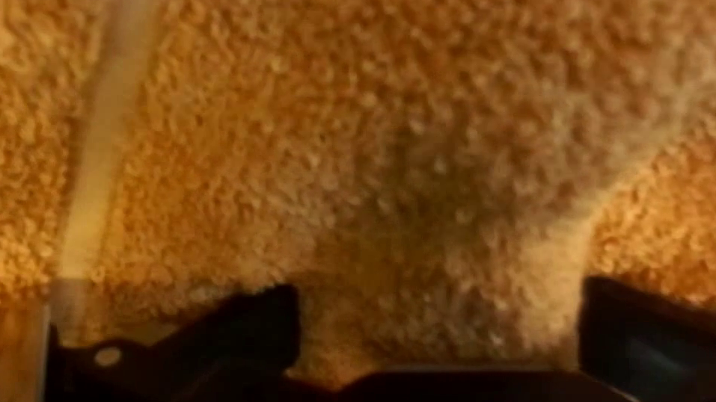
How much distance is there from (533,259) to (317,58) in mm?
63

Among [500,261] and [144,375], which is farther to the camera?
[500,261]

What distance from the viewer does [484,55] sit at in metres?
0.107

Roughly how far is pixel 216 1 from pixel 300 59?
2.1 cm

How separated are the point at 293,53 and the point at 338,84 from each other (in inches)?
0.44

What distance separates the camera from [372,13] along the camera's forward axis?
4.23 inches

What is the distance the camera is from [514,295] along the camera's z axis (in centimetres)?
12.3

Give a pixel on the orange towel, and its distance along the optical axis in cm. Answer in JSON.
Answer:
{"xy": [358, 96], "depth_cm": 11.3}

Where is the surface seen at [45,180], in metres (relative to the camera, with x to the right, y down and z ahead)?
(-0.071, -0.005, 0.119)

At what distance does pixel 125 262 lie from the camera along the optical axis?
12.7cm

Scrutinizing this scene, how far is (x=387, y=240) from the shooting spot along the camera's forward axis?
124 mm

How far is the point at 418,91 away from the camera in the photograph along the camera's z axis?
4.36 inches

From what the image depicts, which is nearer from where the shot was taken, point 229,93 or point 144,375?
point 144,375

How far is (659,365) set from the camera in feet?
0.374

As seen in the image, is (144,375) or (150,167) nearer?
(144,375)

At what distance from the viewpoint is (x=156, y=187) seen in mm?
123

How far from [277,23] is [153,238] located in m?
0.057

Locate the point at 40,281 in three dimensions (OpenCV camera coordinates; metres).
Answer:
(-0.076, 0.019, 0.126)
